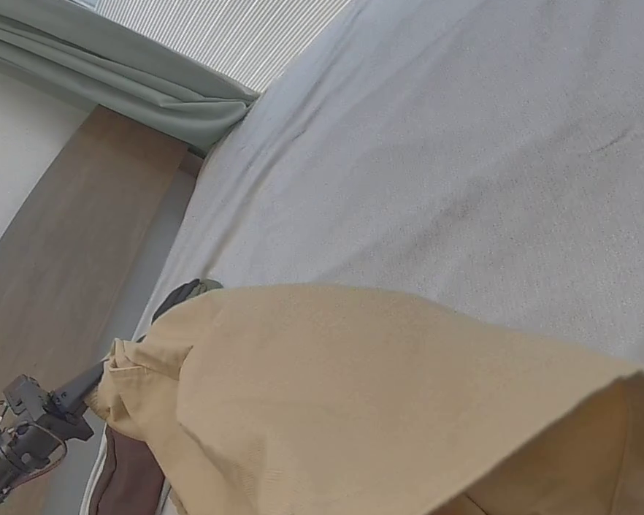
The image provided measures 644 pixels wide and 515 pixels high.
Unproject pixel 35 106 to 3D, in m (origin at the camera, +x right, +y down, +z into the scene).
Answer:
(-1.025, -0.614, 1.147)

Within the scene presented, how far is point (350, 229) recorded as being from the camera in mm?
380

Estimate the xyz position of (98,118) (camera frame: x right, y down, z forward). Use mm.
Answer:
(-797, -545, 1242)

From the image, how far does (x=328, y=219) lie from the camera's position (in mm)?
428

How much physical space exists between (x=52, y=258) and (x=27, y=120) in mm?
602

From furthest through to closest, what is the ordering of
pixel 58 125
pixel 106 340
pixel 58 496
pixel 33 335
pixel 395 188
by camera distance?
pixel 58 125, pixel 106 340, pixel 33 335, pixel 58 496, pixel 395 188

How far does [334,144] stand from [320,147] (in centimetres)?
3.9

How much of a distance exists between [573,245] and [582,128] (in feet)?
0.28

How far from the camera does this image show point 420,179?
0.33 meters

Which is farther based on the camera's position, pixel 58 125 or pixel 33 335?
pixel 58 125

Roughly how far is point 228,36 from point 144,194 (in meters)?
0.61

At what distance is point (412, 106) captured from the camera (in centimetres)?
40.6

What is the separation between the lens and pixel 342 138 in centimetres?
51.1

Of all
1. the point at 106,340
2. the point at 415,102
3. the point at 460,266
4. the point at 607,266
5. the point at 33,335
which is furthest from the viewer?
the point at 106,340

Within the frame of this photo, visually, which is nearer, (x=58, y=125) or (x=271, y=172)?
(x=271, y=172)

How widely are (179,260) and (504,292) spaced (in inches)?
33.51

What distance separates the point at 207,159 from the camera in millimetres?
1369

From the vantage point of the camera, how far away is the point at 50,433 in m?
0.30

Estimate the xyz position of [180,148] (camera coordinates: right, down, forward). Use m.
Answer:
(-0.536, -0.439, 1.416)

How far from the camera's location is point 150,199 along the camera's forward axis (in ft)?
4.06

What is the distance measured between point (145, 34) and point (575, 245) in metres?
1.43

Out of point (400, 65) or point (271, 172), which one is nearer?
point (400, 65)

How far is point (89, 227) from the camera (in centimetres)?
104.8
